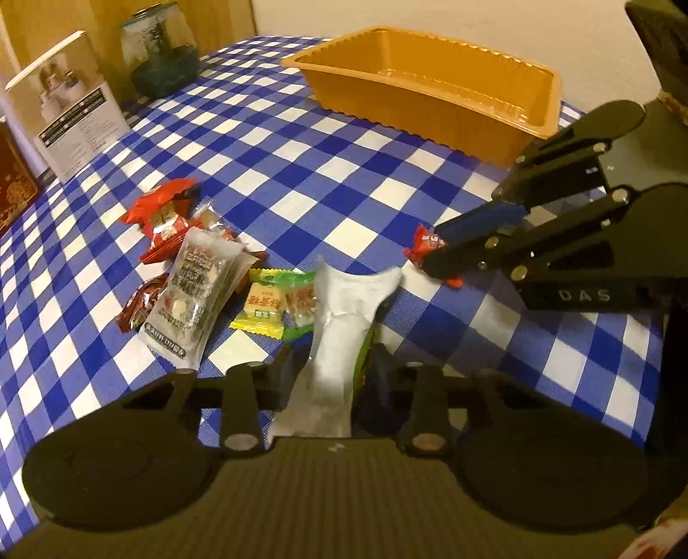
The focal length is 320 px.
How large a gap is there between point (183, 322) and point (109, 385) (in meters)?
0.08

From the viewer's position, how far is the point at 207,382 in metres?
0.09

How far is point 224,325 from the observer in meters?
0.19

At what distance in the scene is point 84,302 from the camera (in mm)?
211

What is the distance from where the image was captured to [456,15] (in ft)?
1.18

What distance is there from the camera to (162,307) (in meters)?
0.18

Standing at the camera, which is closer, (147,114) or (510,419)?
(510,419)

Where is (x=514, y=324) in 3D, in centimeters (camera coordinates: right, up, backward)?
(11.1, -3.3, -17.3)

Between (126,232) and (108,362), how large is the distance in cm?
12.9

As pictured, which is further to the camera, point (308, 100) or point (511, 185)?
point (308, 100)

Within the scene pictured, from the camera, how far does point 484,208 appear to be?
156mm

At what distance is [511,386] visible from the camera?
7.8cm

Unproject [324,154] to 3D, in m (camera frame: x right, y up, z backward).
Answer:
(-0.008, 0.107, -0.282)

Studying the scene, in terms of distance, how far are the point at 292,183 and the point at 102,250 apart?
0.19 m

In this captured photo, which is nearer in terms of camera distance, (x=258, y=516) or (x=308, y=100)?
(x=258, y=516)

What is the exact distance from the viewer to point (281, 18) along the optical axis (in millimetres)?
540

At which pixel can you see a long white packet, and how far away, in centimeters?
(344, 318), 15.6 centimeters

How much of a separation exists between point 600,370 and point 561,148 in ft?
0.45
